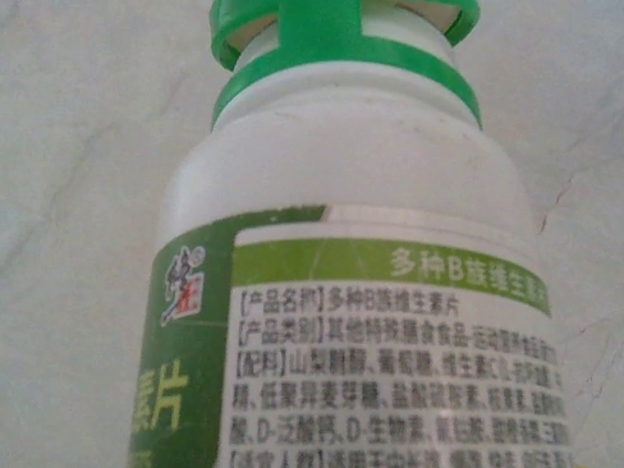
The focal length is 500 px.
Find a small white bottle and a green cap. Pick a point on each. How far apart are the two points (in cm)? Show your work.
Small white bottle: at (351, 425), depth ~ 4.0 cm
Green cap: at (313, 9), depth ~ 5.6 cm
Difference in the image plane ~ 4.2 cm
Depth difference = 5.6 - 4.0 = 1.6 cm
Distance = sqrt(difference in the image plane**2 + depth difference**2) = sqrt(4.2**2 + 1.6**2) = 4.5 cm
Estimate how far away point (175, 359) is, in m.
0.046
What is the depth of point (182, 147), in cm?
26.9
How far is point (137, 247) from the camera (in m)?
0.232
